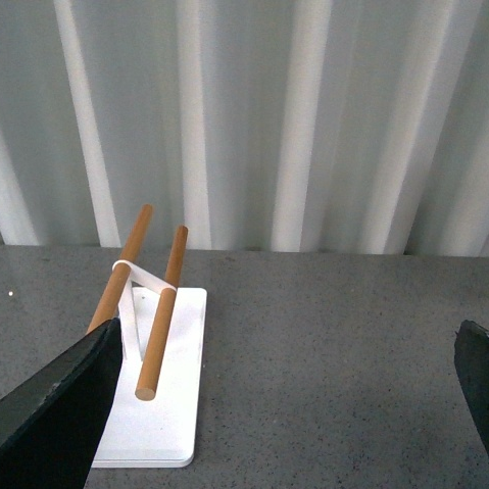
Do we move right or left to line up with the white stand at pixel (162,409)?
left
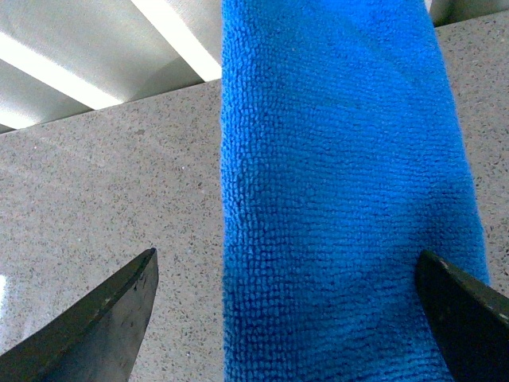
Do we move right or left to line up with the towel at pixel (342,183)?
right
